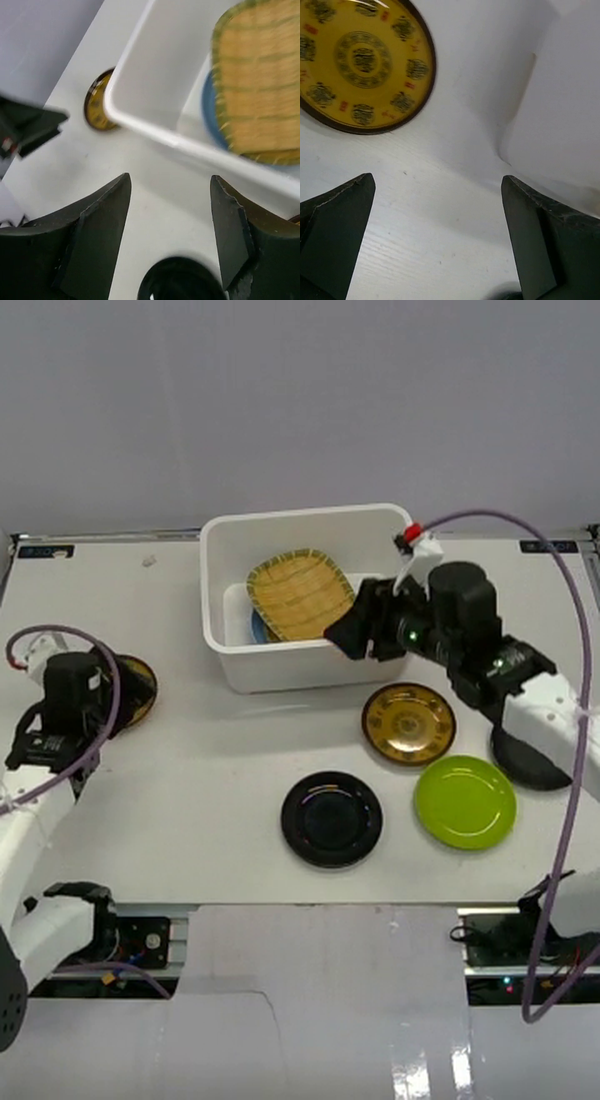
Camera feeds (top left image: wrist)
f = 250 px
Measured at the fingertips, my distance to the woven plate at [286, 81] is 24 cm.
